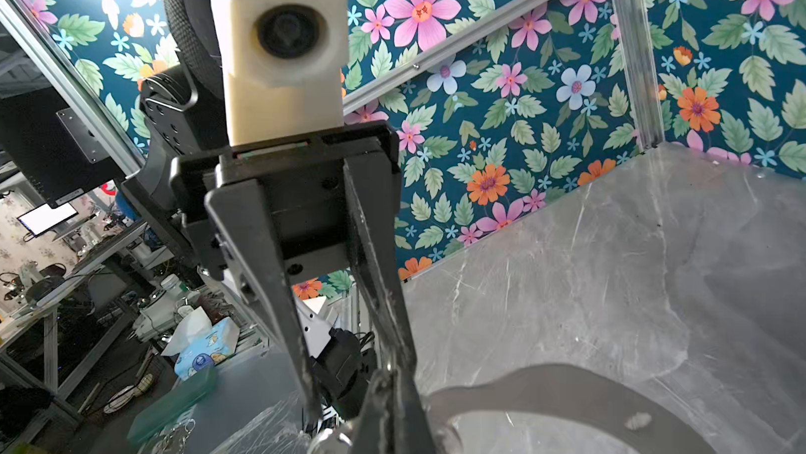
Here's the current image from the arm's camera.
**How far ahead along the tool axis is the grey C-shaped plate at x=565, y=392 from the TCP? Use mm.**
213 mm more.

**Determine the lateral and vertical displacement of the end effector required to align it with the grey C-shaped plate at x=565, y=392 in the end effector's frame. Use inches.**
The gripper should go 8.9 in to the right and 12.6 in down.

